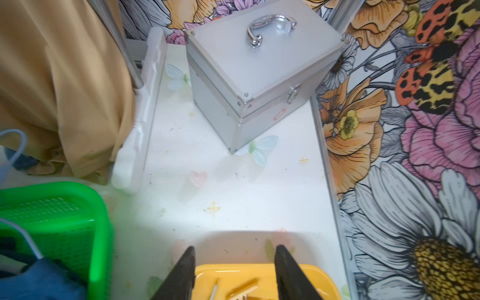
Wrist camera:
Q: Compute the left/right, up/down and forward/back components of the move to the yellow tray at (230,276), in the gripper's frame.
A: Left by 0.010 m / down by 0.215 m / forward by 0.111 m.
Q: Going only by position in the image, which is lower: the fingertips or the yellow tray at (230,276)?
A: The yellow tray at (230,276).
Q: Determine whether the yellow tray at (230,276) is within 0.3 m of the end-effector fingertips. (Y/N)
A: Y.
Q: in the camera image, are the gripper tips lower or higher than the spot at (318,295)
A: Higher.
